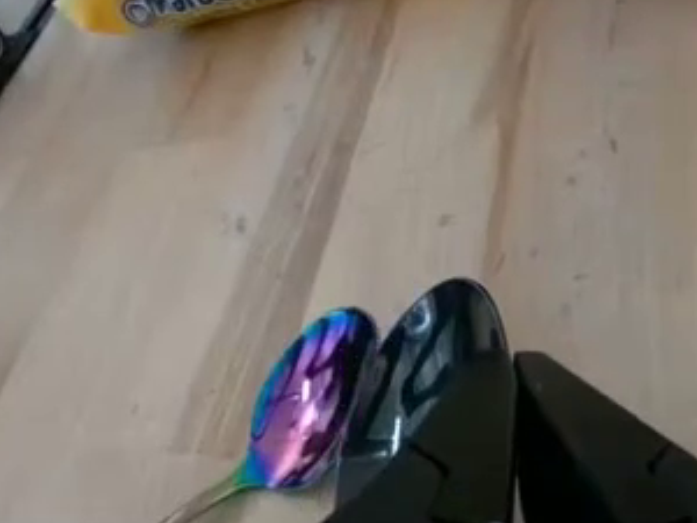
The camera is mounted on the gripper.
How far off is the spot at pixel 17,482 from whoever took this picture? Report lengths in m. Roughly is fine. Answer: 0.20 meters
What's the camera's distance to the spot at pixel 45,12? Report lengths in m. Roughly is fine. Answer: 0.35 meters
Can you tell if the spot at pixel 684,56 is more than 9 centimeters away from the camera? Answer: yep
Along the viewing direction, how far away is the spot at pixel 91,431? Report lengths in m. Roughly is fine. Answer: 0.20 meters
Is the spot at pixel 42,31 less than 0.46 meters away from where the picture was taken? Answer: yep
